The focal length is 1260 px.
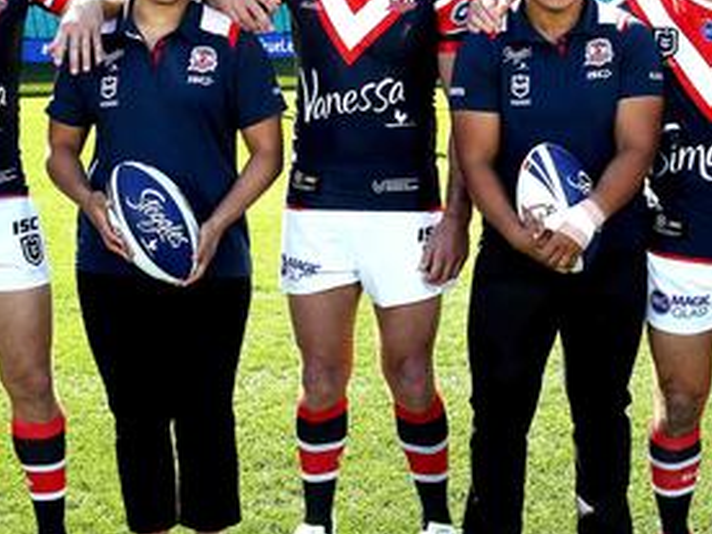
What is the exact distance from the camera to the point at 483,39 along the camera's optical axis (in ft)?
11.6

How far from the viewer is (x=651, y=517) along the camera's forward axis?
14.5 ft

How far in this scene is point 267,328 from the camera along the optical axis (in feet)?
22.7

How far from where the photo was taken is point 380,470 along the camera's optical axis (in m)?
4.88

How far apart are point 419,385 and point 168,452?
823 millimetres

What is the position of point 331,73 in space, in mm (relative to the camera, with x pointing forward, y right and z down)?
(3929, -76, -605)

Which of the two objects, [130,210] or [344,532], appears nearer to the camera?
[130,210]

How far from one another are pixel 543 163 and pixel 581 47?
390mm

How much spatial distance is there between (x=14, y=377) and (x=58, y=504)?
0.42m

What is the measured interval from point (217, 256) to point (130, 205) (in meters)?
0.33

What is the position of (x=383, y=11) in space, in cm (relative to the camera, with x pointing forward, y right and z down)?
(389, 8, -79)

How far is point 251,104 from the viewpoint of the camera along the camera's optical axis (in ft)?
12.0

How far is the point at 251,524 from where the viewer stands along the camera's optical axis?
4.44 meters

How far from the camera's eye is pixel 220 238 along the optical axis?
359cm

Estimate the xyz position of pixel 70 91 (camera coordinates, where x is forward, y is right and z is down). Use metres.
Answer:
(3.67, -0.81, -0.51)

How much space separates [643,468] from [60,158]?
2504mm

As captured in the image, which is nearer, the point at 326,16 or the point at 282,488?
the point at 326,16

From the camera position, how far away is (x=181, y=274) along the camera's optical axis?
11.3ft

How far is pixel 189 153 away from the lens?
11.8 feet

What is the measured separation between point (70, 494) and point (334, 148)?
1.70m

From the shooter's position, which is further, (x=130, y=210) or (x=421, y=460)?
(x=421, y=460)
